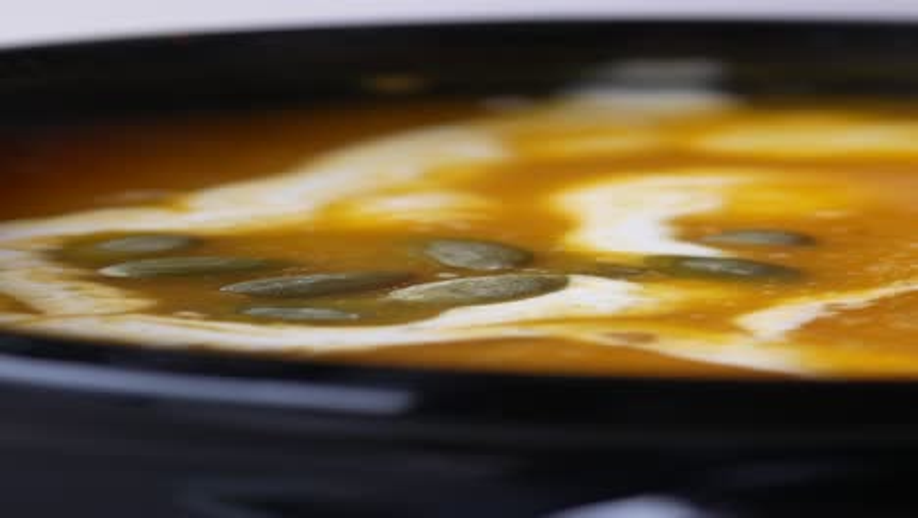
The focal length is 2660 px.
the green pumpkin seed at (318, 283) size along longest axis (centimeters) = 1.3
